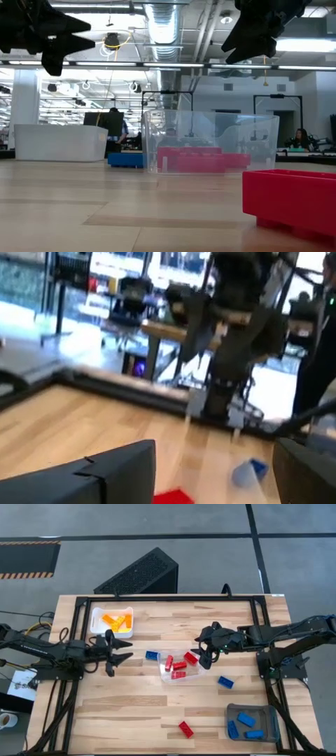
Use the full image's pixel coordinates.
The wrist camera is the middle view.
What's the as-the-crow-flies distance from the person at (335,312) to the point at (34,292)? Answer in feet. 12.3 feet.
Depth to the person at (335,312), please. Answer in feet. 6.4 feet.
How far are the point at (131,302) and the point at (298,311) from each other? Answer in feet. 11.9 feet.
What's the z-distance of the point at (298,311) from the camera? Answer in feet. 1.1 feet.
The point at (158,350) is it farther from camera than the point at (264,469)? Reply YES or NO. YES.
